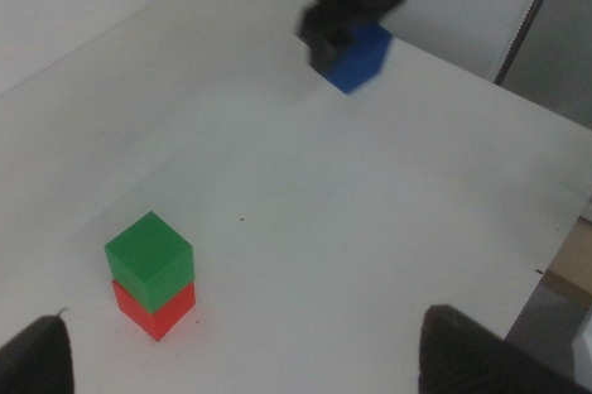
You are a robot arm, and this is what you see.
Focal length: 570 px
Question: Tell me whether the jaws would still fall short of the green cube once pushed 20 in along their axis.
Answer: nope

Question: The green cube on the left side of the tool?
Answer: yep

